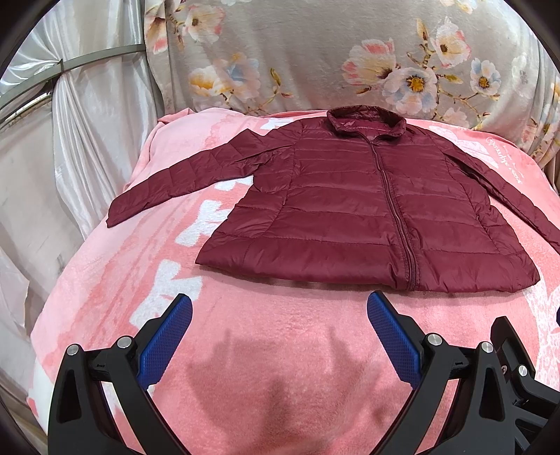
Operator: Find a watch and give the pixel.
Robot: I don't see a watch.
Operator: Give the pixel coordinates of a pink blanket.
Robot: (x=280, y=350)
